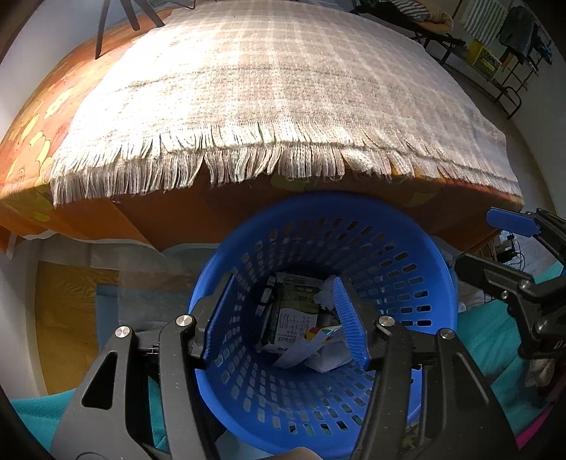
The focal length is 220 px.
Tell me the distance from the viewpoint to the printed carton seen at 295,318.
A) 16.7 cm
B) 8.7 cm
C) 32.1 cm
C
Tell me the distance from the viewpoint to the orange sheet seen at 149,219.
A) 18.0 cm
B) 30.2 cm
A
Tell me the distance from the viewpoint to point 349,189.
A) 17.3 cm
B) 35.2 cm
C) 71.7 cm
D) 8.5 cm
A
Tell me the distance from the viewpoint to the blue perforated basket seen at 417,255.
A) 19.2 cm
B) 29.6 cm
A
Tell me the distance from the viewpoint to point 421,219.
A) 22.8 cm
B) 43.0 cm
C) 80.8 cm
A
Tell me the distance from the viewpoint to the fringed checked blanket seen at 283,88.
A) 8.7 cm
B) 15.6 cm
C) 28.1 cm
B
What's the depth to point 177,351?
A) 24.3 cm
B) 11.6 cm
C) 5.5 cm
C
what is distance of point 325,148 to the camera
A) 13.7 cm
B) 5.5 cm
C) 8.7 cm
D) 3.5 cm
A
